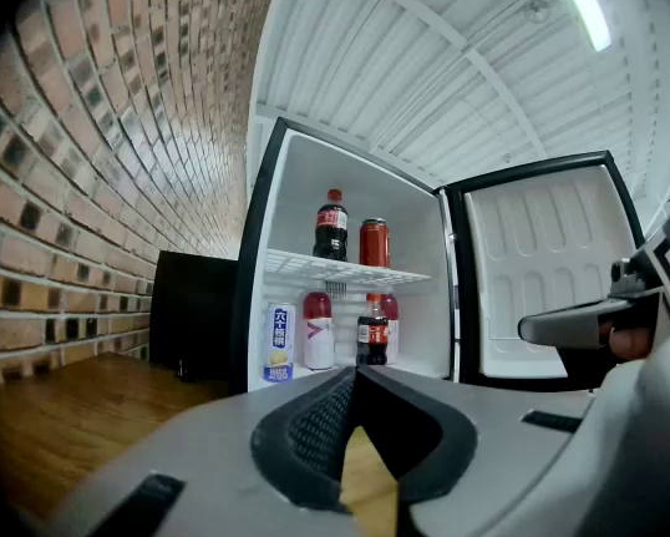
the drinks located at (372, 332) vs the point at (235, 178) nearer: drinks located at (372, 332)
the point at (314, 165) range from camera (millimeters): 333
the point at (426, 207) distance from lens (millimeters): 431
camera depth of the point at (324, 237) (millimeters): 329
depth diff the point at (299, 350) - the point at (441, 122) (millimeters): -1132
